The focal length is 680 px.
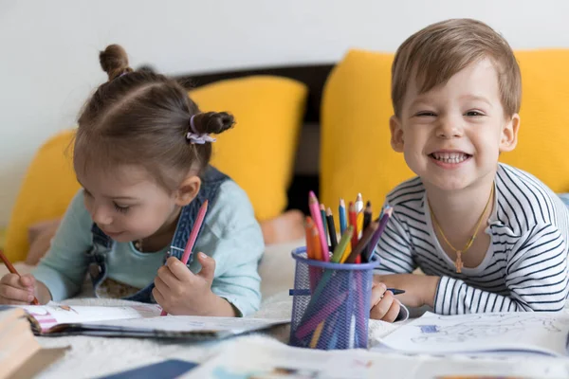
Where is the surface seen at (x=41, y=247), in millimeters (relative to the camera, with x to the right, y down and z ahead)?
(-551, 132, 1544)

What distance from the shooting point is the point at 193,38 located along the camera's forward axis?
213 centimetres

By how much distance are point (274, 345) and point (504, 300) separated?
456 millimetres

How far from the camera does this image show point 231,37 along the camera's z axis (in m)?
2.09

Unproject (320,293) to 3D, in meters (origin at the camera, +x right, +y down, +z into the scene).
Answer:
(0.04, 0.12, 0.76)

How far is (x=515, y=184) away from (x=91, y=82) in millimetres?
1513

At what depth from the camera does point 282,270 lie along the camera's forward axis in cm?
136

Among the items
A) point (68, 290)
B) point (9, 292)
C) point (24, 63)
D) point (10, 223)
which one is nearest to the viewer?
point (9, 292)

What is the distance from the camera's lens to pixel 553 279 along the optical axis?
1035mm

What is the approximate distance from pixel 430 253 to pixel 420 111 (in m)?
0.27

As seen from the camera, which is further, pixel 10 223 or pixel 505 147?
pixel 10 223

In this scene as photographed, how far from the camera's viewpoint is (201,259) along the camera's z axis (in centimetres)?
95

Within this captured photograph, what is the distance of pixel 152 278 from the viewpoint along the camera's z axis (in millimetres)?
1287

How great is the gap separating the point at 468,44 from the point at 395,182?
1.70ft

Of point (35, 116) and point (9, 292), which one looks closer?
point (9, 292)

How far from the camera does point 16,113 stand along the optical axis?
226 cm

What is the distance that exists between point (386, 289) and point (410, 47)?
0.40 m

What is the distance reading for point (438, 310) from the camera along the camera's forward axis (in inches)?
41.5

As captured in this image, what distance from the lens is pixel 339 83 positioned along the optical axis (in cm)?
173

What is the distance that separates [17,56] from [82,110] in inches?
46.8

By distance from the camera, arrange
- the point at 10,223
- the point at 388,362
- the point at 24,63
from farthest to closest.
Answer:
the point at 24,63 > the point at 10,223 > the point at 388,362

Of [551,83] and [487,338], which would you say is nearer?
[487,338]

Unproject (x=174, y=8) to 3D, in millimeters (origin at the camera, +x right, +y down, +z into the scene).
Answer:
(-341, -566, 2121)
